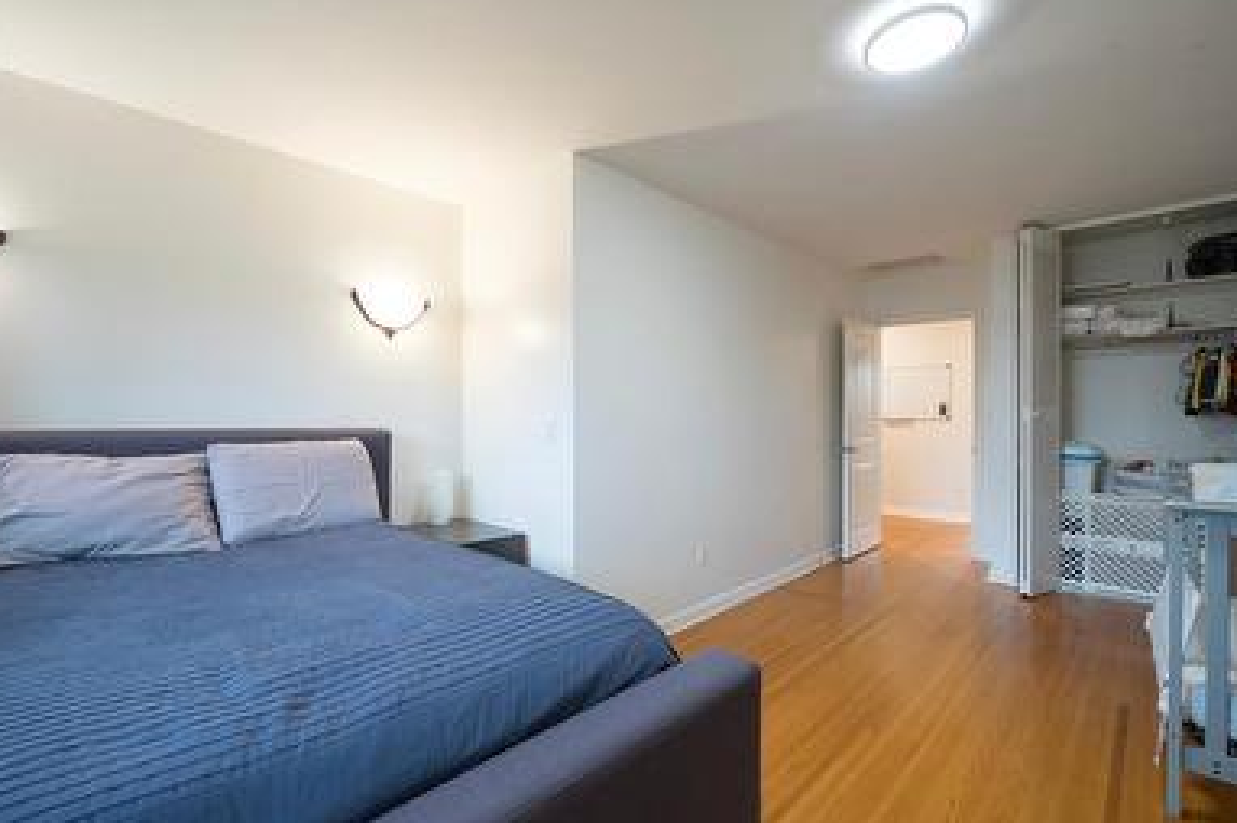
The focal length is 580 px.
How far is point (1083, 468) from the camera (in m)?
3.840
